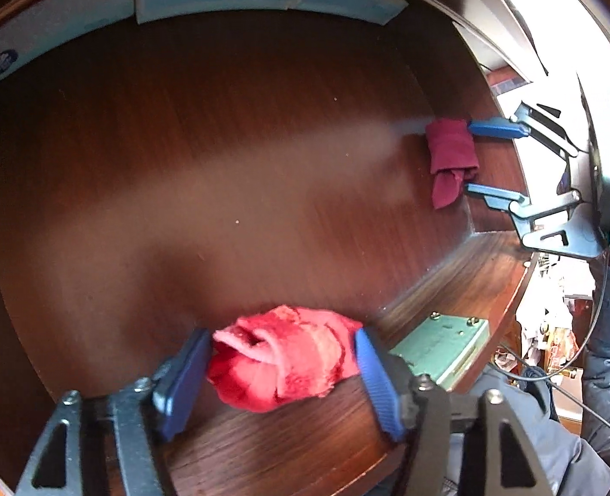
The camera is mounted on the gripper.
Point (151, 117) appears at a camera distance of 120 mm.
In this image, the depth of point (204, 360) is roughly 107 mm.
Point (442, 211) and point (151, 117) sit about 227 mm from each other.
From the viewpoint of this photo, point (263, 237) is 144 mm away.
